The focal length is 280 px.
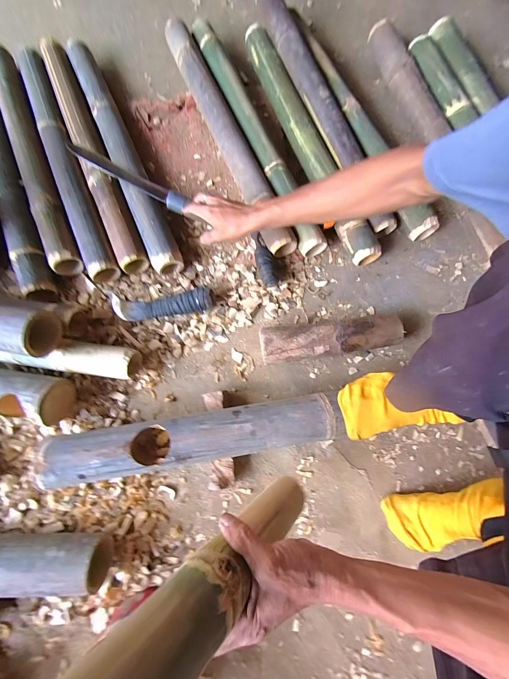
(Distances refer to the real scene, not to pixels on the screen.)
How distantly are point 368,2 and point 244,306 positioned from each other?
0.852m

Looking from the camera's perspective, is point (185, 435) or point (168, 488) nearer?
point (185, 435)

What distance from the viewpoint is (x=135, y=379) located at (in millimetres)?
536

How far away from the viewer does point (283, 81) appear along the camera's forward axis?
2.036 feet

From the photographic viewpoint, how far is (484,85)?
0.583 m

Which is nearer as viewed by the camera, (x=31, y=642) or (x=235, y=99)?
(x=31, y=642)

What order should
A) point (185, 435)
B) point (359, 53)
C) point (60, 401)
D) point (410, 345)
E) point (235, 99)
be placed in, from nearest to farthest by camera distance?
point (185, 435) → point (60, 401) → point (410, 345) → point (235, 99) → point (359, 53)

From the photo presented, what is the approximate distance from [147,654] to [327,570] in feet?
0.500

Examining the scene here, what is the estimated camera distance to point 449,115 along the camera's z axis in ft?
1.935

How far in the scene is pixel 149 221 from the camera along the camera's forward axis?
541mm

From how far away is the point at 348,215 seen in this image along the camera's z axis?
378mm

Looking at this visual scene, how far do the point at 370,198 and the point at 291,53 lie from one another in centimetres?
51.6

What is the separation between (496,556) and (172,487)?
18.74 inches

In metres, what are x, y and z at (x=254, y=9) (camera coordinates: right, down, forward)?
(-0.001, -0.903, 0.764)

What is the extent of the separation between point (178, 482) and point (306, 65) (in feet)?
2.911

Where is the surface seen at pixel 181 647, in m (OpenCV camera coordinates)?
(-0.045, 0.188, 0.171)

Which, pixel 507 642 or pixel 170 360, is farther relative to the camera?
pixel 170 360

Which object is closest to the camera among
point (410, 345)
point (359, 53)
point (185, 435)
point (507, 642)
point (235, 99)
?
point (507, 642)

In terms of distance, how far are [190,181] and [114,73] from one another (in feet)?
1.385

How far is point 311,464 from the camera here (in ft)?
1.677

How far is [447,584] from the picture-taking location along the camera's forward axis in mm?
235

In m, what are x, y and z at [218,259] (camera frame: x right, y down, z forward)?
(-0.077, -0.170, 0.593)

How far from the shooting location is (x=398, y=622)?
221 mm
